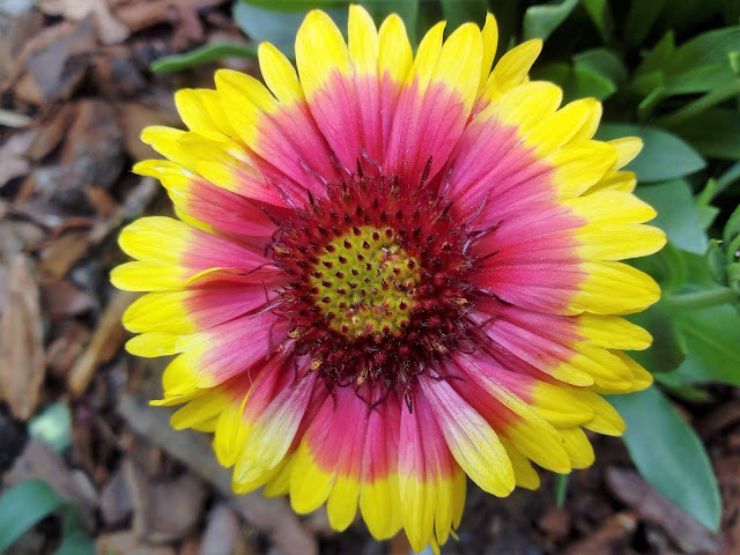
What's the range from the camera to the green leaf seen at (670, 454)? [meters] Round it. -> 0.16 meters
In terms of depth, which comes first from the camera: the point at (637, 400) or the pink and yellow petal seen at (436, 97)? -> the pink and yellow petal seen at (436, 97)
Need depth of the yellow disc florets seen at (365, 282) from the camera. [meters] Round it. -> 0.14 meters
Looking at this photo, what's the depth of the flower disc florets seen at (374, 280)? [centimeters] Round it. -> 14 centimeters
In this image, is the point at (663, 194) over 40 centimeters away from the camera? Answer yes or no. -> no
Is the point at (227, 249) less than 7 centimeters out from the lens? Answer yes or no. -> no
